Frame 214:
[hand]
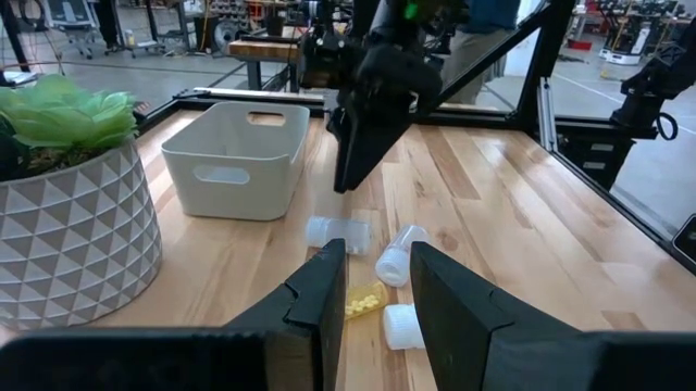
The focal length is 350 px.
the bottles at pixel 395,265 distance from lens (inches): 12.8
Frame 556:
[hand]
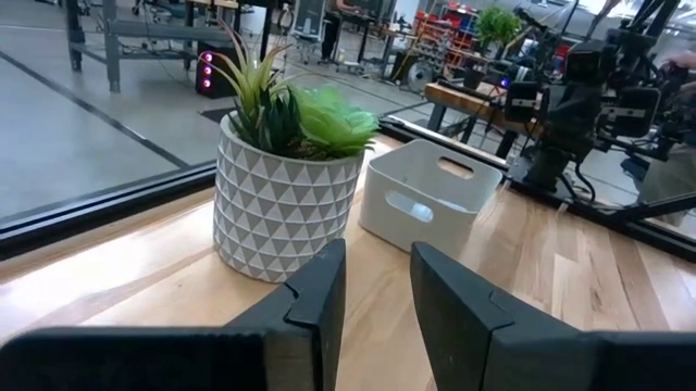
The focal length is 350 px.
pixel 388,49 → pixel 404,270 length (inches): 190.6
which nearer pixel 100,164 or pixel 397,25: pixel 100,164
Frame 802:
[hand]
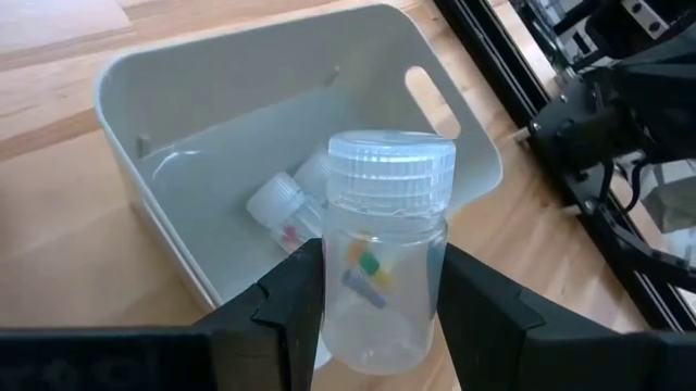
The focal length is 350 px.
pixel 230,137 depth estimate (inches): 9.1
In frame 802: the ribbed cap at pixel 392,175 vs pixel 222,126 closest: ribbed cap at pixel 392,175
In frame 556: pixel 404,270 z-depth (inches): 15.6
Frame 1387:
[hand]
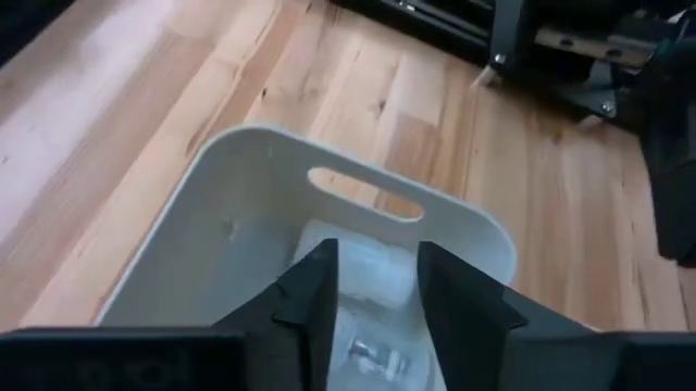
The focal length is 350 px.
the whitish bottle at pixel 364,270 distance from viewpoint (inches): 7.4
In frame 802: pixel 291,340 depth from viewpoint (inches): 2.8
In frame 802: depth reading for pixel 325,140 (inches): 10.7
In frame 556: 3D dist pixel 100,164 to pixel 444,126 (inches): 81.3
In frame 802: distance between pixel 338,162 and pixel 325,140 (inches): 7.2
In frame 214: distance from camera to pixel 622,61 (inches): 151.9
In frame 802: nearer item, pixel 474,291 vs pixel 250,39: pixel 474,291
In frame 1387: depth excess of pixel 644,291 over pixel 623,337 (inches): 9.1
